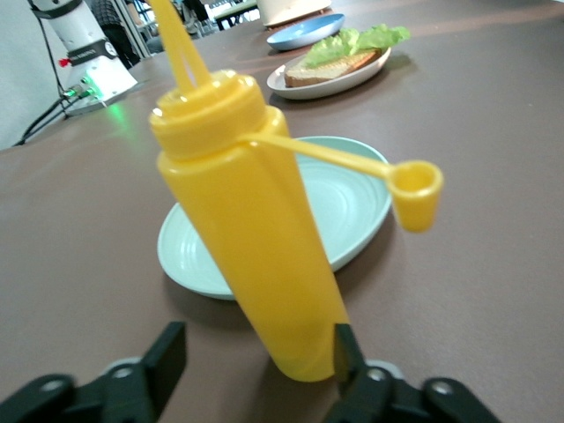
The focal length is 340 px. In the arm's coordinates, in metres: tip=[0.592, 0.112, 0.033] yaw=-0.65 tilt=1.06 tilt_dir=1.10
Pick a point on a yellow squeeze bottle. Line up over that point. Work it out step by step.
Yellow squeeze bottle: at (240, 191)
Spot straight below the gripper: (261, 337)
Error right in the image ≈ 0.021 m, ignoring height (the point only appears left of the landing spot because of the viewpoint)
Error up in the image ≈ 0.002 m
Image right, in the arm's axes = (cos(yaw), sin(yaw)) = (cos(-0.65), sin(-0.65)) = (0.796, -0.605)
Image up, in the arm's axes = (-sin(yaw), cos(yaw)) = (0.605, 0.796)
Move = error right · image right + error up · image up = 0.021 · (0.796, -0.605) + 0.002 · (0.605, 0.796) = (0.018, -0.011) m
Target = tip + move = (0.592, 0.112) + (0.018, -0.011) = (0.610, 0.101) m
Distance to move = √(0.018² + (-0.011)²) = 0.021 m
Lined up before moving (within 0.02 m)? 0.021 ≥ 0.02, so no
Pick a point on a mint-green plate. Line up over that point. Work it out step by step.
Mint-green plate: at (349, 200)
Spot straight below the gripper: (261, 337)
Error right in the image ≈ 0.058 m
Error up in the image ≈ 0.133 m
Image right, in the arm's axes = (cos(yaw), sin(yaw)) = (cos(-0.65), sin(-0.65)) = (0.796, -0.605)
Image up, in the arm's axes = (-sin(yaw), cos(yaw)) = (0.605, 0.796)
Move = error right · image right + error up · image up = 0.058 · (0.796, -0.605) + 0.133 · (0.605, 0.796) = (0.127, 0.071) m
Target = tip + move = (0.592, 0.112) + (0.127, 0.071) = (0.719, 0.183) m
Distance to move = √(0.127² + 0.071²) = 0.145 m
Lined up before moving (within 0.02 m)? 0.145 ≥ 0.02, so no
